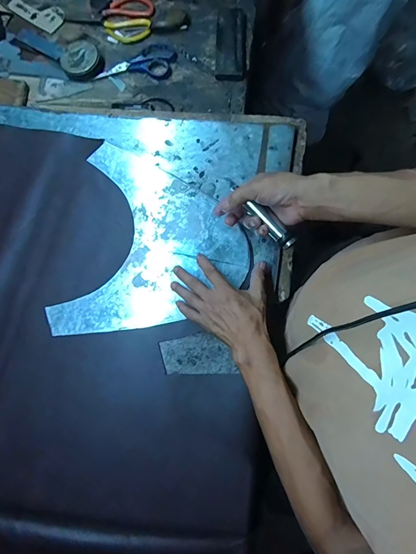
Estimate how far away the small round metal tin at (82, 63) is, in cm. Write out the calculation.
Opposite edges: (64, 72), (97, 48)
Physical size ≈ 8.0 cm
Size in pixels = √((97 − 64)² + (72 − 48)²) = 41 px
Focal length ≈ 330 px
Depth = focal length × physical size / size in pixels = 330 × 8.0 / 41 = 64.4 cm
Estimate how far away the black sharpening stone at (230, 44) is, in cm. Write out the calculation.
Opposite edges: (231, 8), (231, 81)
Physical size ≈ 14.1 cm
Size in pixels = 81 − 8 = 73 px
Depth = focal length × physical size / size in pixels = 330 × 14.1 / 73 = 63.7 cm
